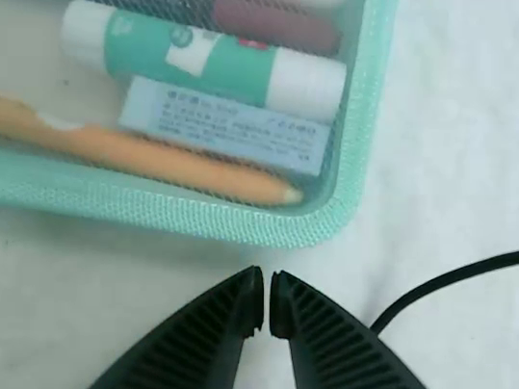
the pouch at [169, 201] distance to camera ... 14.2 centimeters
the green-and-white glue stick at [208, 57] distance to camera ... 15.9 centimeters
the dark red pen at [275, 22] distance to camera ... 17.3 centimeters
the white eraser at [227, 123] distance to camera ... 16.5 centimeters
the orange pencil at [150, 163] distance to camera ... 15.7 centimeters
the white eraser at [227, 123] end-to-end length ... 7.6 centimeters
